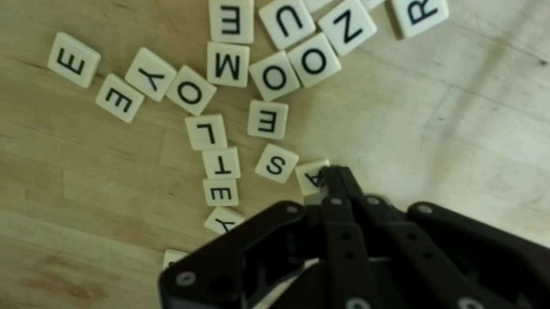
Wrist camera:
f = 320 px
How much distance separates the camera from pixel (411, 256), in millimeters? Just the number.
88

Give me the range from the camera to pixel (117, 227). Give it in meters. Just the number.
0.202

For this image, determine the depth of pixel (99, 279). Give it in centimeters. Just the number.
22.7

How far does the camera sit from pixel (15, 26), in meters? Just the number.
0.143

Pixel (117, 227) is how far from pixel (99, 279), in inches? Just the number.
2.2

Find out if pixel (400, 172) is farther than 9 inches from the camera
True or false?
False.

